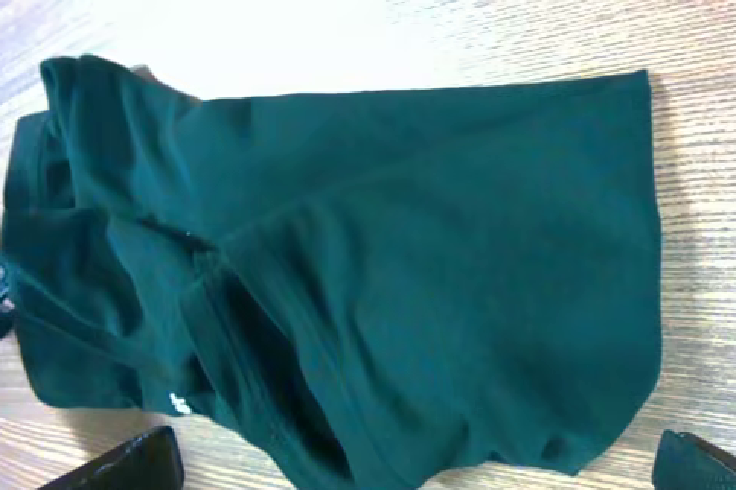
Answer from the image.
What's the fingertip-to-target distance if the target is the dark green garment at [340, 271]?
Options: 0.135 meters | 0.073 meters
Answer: 0.135 meters
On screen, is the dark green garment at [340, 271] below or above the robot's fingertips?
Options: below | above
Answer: above
